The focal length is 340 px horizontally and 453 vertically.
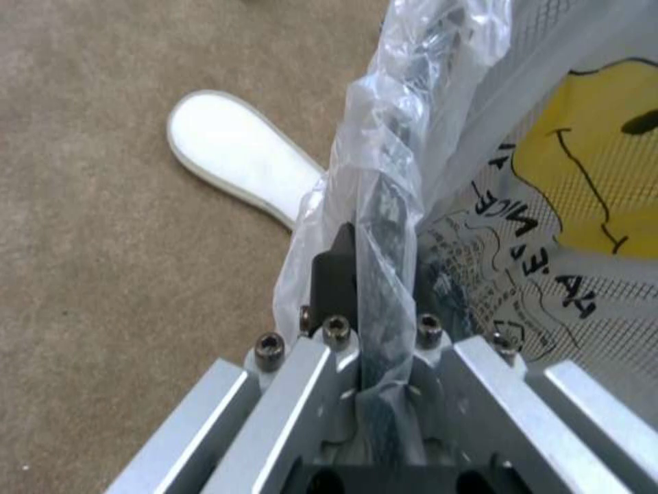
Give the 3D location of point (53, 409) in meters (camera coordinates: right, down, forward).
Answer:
(-0.270, 0.117, 0.321)

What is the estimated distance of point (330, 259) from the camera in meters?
0.121

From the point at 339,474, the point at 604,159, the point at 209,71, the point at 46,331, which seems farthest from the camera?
the point at 209,71

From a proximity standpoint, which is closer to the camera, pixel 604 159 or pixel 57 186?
pixel 604 159

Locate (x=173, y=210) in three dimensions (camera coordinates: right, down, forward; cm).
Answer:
(-20.0, -3.8, 42.8)

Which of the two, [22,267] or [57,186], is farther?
[57,186]

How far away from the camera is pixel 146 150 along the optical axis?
451 millimetres

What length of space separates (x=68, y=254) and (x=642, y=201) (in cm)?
51.0

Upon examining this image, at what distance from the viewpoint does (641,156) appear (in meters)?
0.170

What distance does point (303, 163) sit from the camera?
47.5cm

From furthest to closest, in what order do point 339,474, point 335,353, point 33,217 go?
point 33,217 → point 335,353 → point 339,474

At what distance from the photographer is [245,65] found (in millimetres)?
552

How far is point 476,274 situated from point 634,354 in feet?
0.337

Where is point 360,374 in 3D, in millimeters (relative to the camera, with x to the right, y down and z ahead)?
(9, 28, 100)

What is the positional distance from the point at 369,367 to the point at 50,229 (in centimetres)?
44.4

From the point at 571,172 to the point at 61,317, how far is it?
1.532 ft

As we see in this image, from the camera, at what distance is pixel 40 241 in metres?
0.376

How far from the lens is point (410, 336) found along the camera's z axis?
0.323 feet

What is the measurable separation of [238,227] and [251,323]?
0.102 metres

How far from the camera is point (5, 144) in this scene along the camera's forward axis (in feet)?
1.346

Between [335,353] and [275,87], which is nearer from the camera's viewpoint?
[335,353]

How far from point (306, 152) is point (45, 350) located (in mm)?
349

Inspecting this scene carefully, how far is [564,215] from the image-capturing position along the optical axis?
0.211m
